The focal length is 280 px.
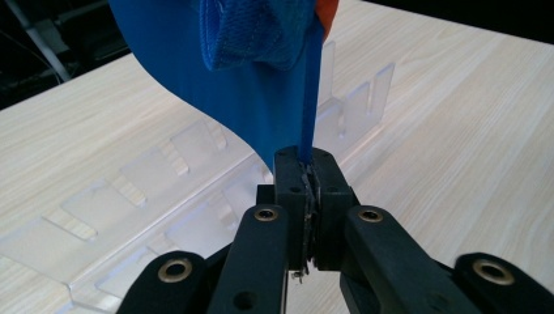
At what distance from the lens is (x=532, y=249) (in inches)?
7.65

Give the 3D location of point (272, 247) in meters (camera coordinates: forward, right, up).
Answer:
(0.061, -0.001, -0.020)

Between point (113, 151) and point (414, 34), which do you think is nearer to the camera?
point (113, 151)

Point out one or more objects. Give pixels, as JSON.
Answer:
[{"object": "blue cloth", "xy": [216, 72]}]

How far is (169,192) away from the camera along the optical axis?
0.228m

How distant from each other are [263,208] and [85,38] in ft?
4.433

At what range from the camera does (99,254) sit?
213 millimetres

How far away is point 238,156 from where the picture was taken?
0.871ft

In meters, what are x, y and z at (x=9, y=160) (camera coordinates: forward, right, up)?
(0.307, -0.291, -0.003)

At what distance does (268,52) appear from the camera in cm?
9.2

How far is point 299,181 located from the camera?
8.8cm

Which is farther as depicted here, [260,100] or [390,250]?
[260,100]

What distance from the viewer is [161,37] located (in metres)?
0.152

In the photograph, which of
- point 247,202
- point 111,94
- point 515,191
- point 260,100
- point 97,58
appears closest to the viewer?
point 260,100

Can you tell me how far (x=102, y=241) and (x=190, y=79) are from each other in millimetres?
139

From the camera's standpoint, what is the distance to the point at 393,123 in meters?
0.289

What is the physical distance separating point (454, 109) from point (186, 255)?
12.57 inches

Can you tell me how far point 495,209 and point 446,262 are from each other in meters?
0.065
